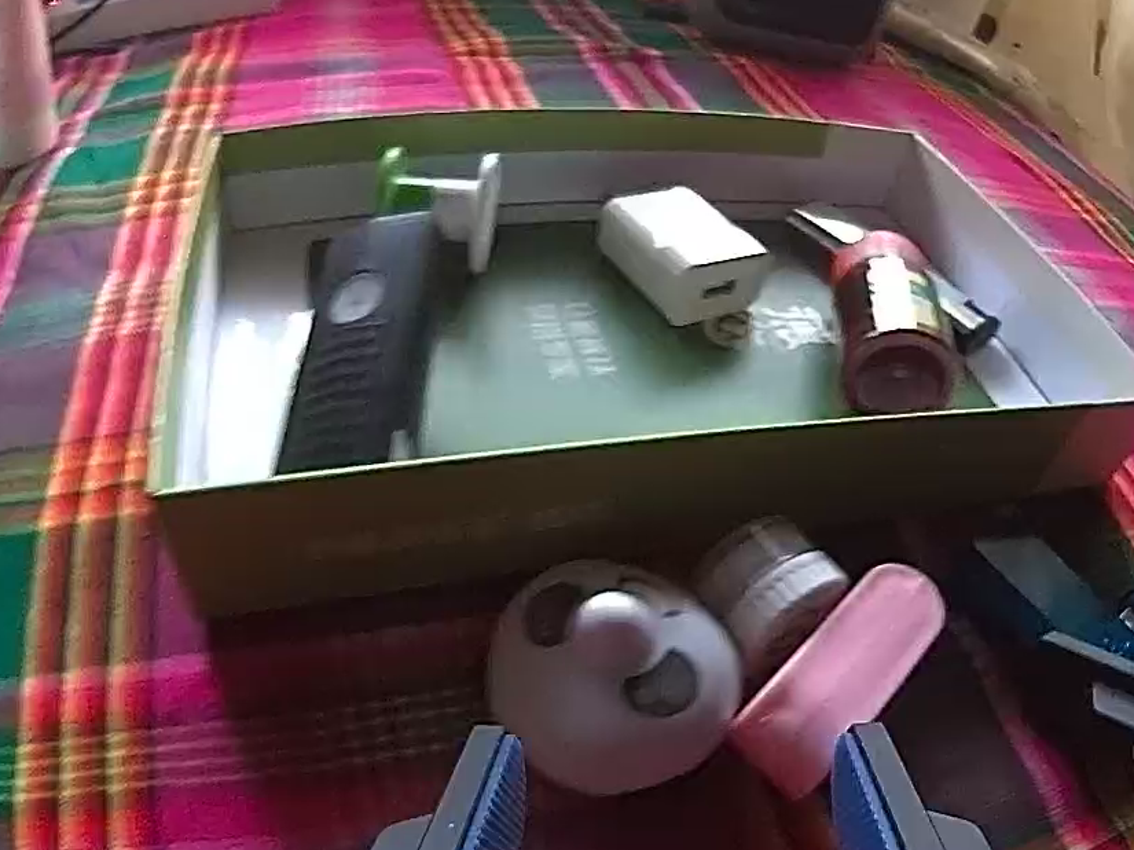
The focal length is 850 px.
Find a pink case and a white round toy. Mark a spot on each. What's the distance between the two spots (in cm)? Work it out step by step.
Pink case: at (841, 674), depth ≈ 14.1 cm
White round toy: at (615, 688), depth ≈ 13.6 cm
Offset across the image ≈ 3.8 cm
Depth offset = 14.1 - 13.6 = 0.5 cm
Distance = √(offset across the image² + depth offset²) = √(3.8² + 0.5²) = 3.8 cm
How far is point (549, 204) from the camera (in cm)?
25.4
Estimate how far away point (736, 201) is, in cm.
28.0
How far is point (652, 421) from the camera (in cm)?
20.2
